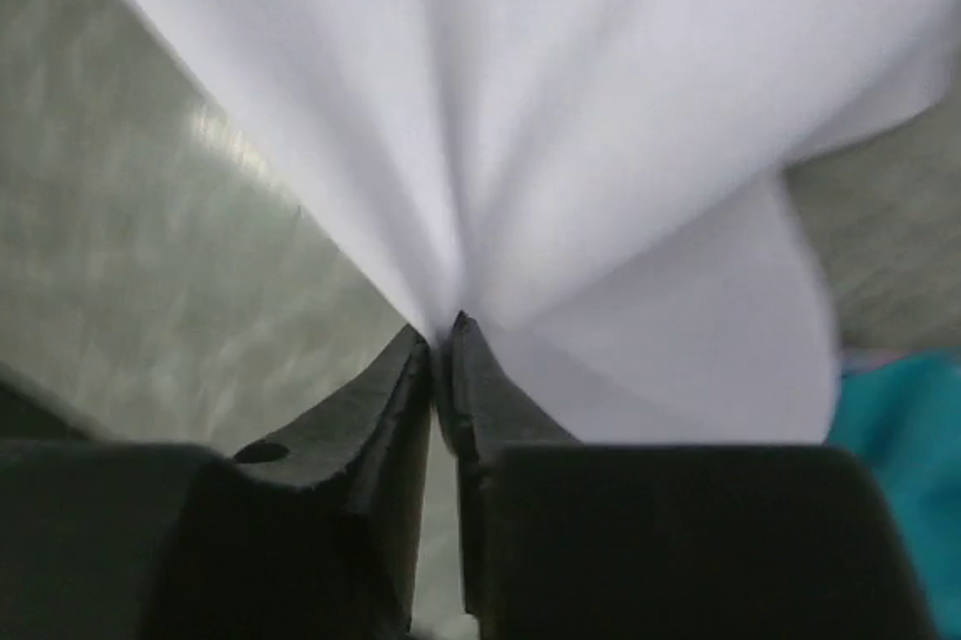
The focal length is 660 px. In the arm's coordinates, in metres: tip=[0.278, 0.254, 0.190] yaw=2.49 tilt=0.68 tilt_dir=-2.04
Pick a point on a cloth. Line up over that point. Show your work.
Cloth: pixel (913, 415)
Where the gripper would land: (511, 207)
Gap right in the image ≈ 0.142 m
Gap up in the image ≈ -0.049 m
Image right, in the arm's axes = (cos(yaw), sin(yaw)) = (cos(2.49), sin(2.49)) = (-0.795, 0.606)
Image up, in the arm's axes = (-sin(yaw), cos(yaw)) = (-0.606, -0.795)
Move = gap right × image right + gap up × image up = 0.142 × (-0.795, 0.606) + (-0.049) × (-0.606, -0.795) = (-0.083, 0.125) m
Goal = tip + move = (0.278, 0.254) + (-0.083, 0.125) = (0.195, 0.379) m
Distance to move = √((-0.083)² + 0.125²) = 0.150 m
Lined up already (within 0.02 m)? 0.150 ≥ 0.02, so no
